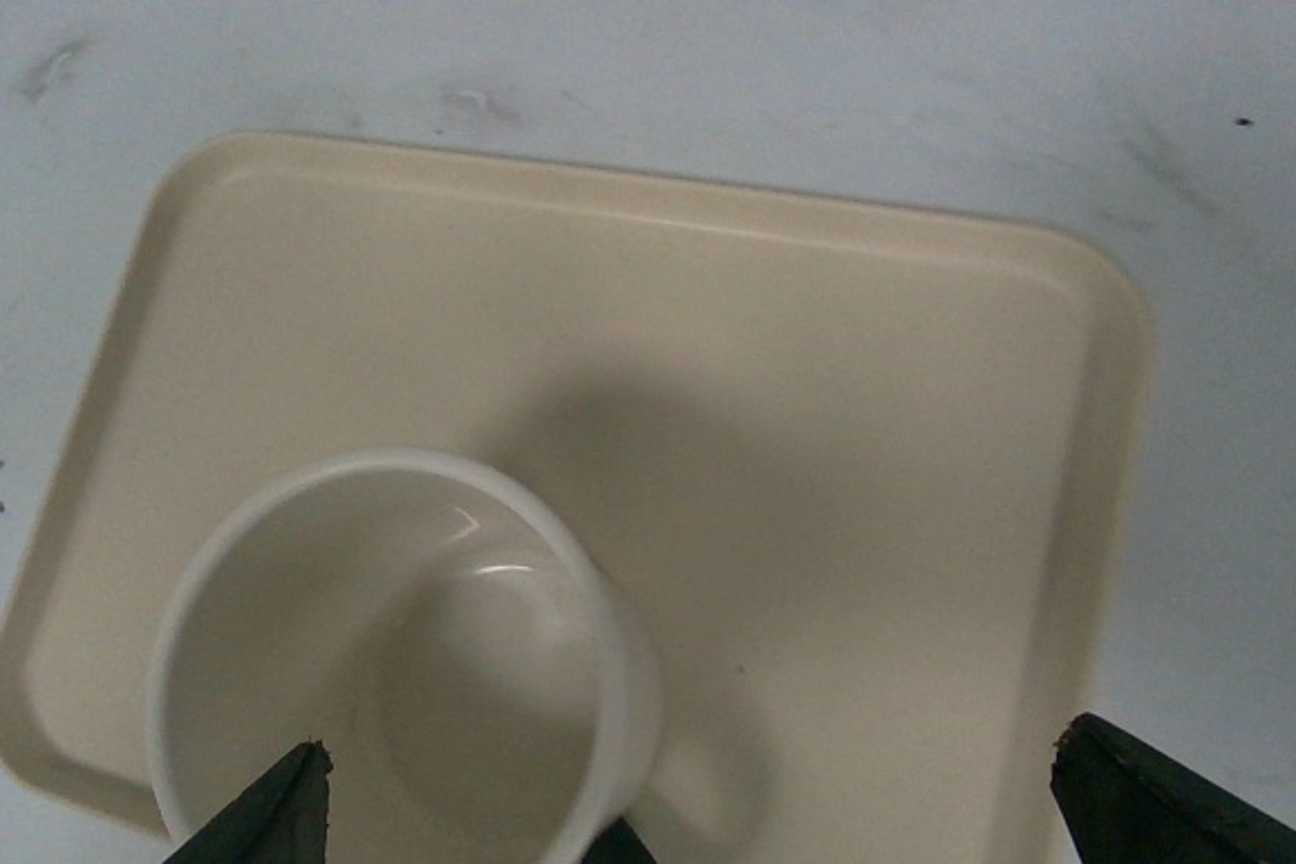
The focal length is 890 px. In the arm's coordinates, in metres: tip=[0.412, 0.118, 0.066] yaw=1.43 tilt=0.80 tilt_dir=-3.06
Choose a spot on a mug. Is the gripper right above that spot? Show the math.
Mug: at (395, 609)
Going straight down, the gripper lands at: (726, 764)
Offset right in the image ≈ -0.091 m
Offset up in the image ≈ 0.041 m
Image right, in the arm's axes = (cos(yaw), sin(yaw)) = (cos(1.43), sin(1.43)) = (0.140, 0.990)
Image up, in the arm's axes = (-sin(yaw), cos(yaw)) = (-0.990, 0.140)
Move = offset right × image right + offset up × image up = -0.091 × (0.140, 0.990) + 0.041 × (-0.990, 0.140) = (-0.053, -0.084) m
Goal = tip + move = (0.412, 0.118) + (-0.053, -0.084) = (0.359, 0.034) m
Distance to move = √((-0.053)² + (-0.084)²) = 0.099 m
Lined up (within 0.02 m)? 0.099 ≥ 0.02, so no
